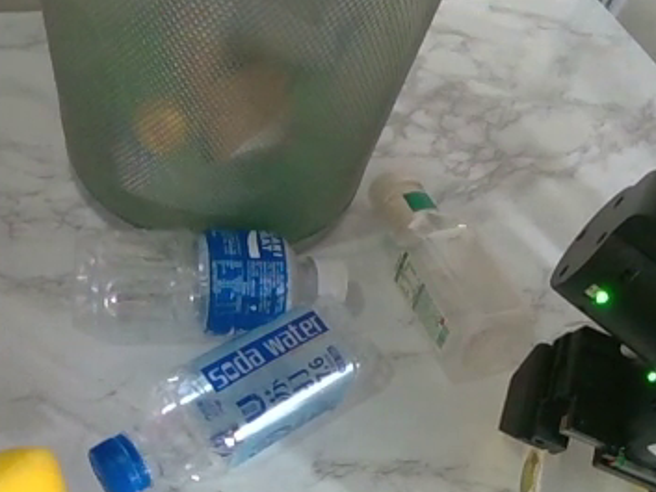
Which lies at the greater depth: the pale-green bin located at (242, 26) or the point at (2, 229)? The point at (2, 229).
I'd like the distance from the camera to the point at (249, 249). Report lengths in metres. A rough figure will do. 0.44 m.
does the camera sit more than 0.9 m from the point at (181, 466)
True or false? False.
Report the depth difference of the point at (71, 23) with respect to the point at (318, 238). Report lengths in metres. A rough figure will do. -0.15 m.
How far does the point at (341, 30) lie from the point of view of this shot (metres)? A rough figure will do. 0.36 m.
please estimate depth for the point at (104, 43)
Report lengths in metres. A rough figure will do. 0.38 m.
